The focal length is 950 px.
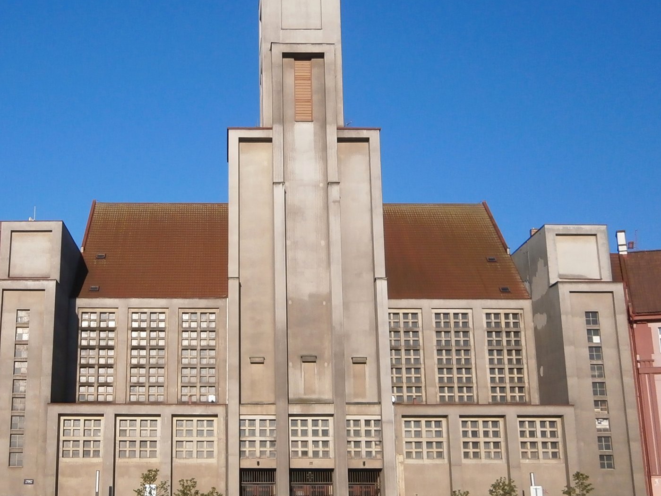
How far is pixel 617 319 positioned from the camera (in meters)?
54.6

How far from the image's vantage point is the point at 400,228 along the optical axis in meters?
62.4

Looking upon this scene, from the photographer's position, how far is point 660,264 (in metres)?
58.8

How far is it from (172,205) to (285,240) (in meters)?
12.4

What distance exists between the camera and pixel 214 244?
60.2 meters

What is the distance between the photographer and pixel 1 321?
5207 cm

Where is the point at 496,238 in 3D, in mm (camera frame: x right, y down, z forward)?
(10966, -625, 63162)

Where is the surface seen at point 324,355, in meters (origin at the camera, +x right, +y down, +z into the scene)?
(-0.35, 6.05, 53.45)

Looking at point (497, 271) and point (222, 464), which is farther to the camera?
point (497, 271)

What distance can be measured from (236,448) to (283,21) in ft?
84.2

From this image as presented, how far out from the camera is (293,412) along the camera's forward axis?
2043 inches

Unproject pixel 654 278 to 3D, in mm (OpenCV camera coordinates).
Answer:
(19664, 1838, 58163)

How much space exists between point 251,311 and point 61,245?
1129 cm

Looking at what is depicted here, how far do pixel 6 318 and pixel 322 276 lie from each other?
1766 cm

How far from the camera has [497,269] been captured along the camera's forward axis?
199ft

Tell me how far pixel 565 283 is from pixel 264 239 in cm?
1739

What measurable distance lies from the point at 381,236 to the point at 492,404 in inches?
446

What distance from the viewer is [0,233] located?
177 ft

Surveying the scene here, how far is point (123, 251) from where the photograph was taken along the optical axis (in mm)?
59509
